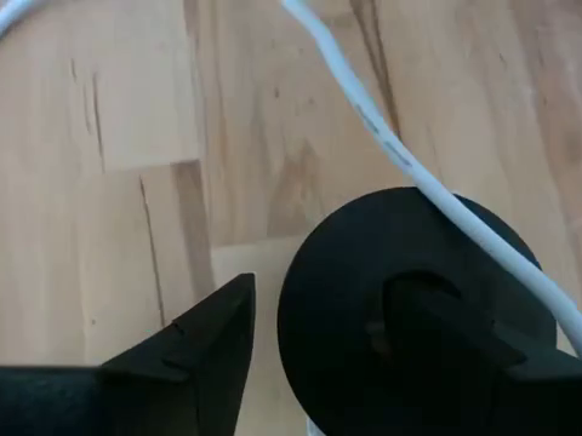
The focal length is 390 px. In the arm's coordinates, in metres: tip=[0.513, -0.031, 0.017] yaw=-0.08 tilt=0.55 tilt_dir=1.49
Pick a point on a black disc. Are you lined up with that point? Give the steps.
Black disc: at (387, 236)
Where the gripper would land: (325, 290)
Error right in the picture ≈ 0.016 m
Error up in the picture ≈ 0.013 m
Picture right, in the arm's axes = (cos(yaw), sin(yaw)) = (cos(-0.08), sin(-0.08)) = (0.997, -0.080)
Picture up, in the arm's axes = (-sin(yaw), cos(yaw)) = (0.080, 0.997)
Move = error right × picture right + error up × picture up = 0.016 × (0.997, -0.080) + 0.013 × (0.080, 0.997) = (0.017, 0.012) m
Goal = tip + move = (0.513, -0.031) + (0.017, 0.012) = (0.530, -0.019) m
Length of the move = √(0.017² + 0.012²) = 0.021 m
Lined up (within 0.02 m)? 0.021 ≥ 0.02, so no
